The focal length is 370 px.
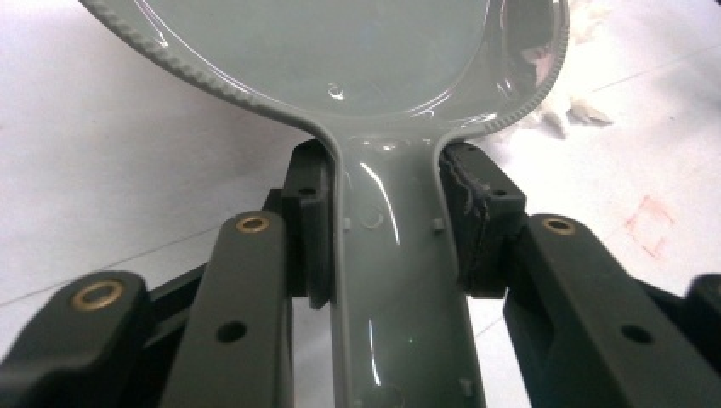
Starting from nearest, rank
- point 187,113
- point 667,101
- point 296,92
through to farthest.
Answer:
point 296,92 → point 187,113 → point 667,101

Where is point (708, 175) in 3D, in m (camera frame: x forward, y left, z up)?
(0.286, -0.271, 0.022)

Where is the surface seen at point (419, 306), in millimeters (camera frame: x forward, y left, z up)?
(85, -13, -24)

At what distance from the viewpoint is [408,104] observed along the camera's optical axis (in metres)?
0.127

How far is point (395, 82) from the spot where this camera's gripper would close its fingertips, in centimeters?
4.4

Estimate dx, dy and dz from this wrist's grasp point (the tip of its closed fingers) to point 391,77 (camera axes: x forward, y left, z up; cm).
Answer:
(2.2, -0.6, 4.0)

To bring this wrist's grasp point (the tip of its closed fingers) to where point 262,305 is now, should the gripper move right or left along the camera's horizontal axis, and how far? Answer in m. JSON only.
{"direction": "left", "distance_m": 0.020}

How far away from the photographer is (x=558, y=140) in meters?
0.247

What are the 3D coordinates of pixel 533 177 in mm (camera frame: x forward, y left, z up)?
(223, -104, 16)

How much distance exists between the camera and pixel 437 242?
9.2 cm

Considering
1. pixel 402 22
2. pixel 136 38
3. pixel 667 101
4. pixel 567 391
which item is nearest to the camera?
pixel 567 391

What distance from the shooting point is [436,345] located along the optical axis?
81 mm

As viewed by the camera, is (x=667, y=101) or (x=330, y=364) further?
(x=667, y=101)

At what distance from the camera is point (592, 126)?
267 mm

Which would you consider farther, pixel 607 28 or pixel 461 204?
pixel 607 28

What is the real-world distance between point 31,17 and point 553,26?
0.222 meters

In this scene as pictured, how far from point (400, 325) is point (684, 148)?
334 mm

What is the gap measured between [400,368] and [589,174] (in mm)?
223

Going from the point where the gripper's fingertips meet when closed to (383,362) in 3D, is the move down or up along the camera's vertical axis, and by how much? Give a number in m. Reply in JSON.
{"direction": "down", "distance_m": 0.038}

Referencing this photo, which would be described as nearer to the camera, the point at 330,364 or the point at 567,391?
the point at 567,391

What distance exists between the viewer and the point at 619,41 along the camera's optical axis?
34.2cm

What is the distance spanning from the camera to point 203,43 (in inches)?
4.19

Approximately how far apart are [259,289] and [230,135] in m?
0.127

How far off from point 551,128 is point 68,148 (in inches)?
10.60

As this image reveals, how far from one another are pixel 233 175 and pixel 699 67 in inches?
18.44

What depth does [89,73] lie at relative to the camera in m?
0.161

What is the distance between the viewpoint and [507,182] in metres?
0.088
